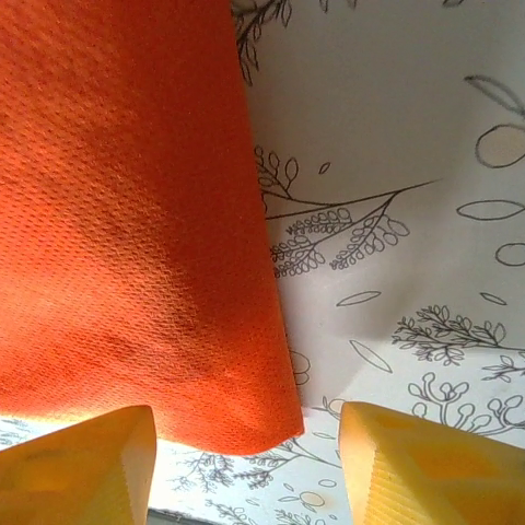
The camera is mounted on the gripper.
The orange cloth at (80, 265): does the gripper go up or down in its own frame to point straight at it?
up

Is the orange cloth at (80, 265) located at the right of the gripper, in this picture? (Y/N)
N

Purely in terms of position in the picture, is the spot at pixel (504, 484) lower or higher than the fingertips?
lower

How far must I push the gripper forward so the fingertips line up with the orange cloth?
1.8 centimeters

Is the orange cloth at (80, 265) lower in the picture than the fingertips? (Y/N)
N

